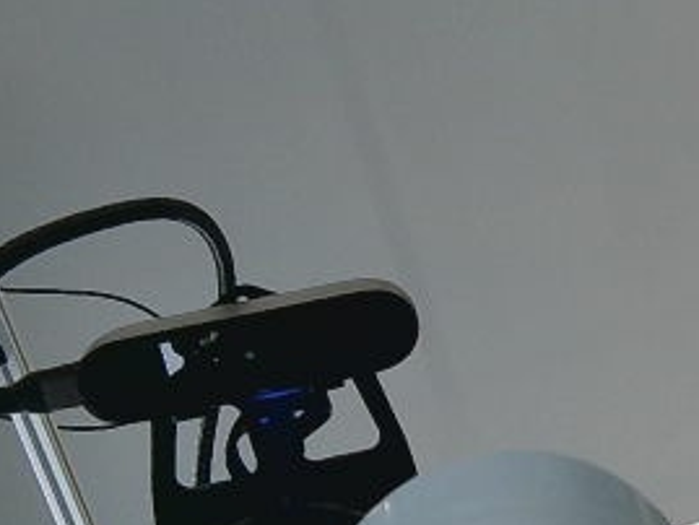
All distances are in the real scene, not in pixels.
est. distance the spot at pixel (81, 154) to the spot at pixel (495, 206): 0.80m
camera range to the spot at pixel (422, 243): 2.41m
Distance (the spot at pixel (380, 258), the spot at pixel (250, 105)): 0.38m
